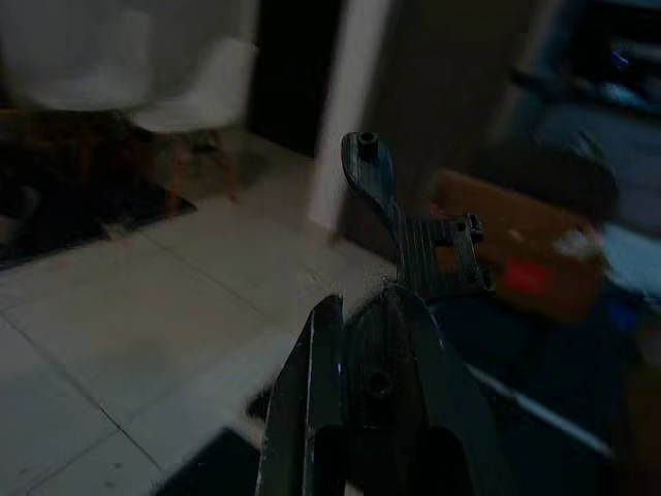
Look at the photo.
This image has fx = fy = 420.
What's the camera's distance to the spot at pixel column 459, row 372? approx. 7.6 cm
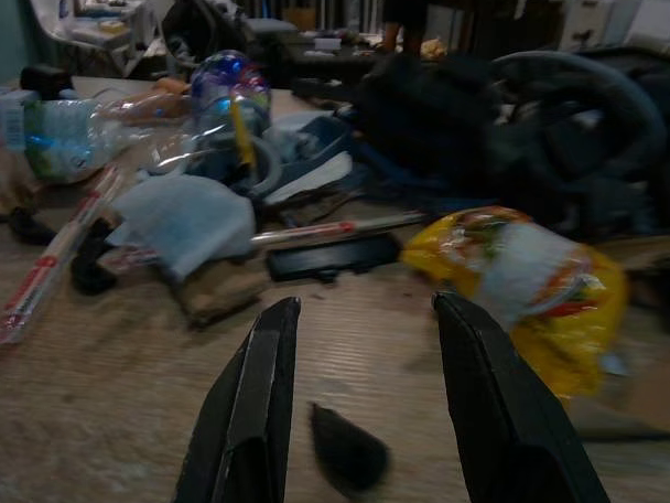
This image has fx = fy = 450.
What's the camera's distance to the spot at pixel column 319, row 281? approx. 29.5 cm
